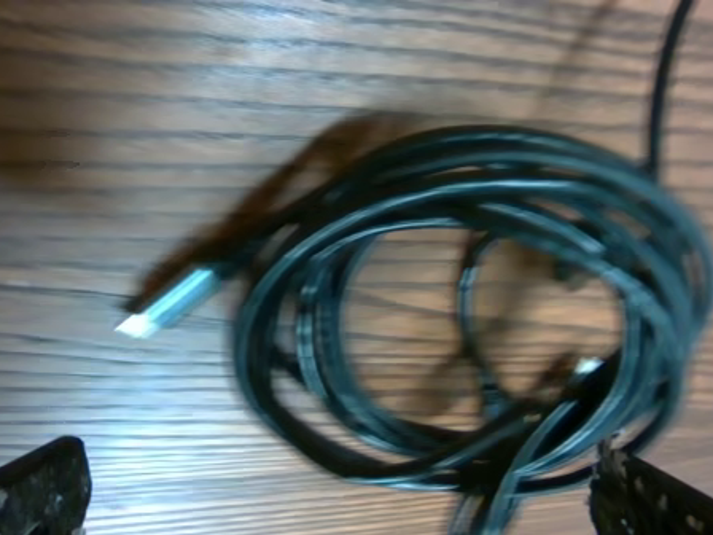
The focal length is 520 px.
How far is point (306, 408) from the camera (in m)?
0.173
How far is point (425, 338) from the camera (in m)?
0.176
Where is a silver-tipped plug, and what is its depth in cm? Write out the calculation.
Location: (194, 285)
Opposite edges: (126, 335), (216, 270)
Size in pixels = √((216 − 126)² + (335 − 270)²) = 111 px
Physical size ≈ 3.1 cm
Depth = focal length × physical size ÷ size in pixels = 520 × 3.1 ÷ 111 = 14.5 cm
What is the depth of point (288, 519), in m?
0.195
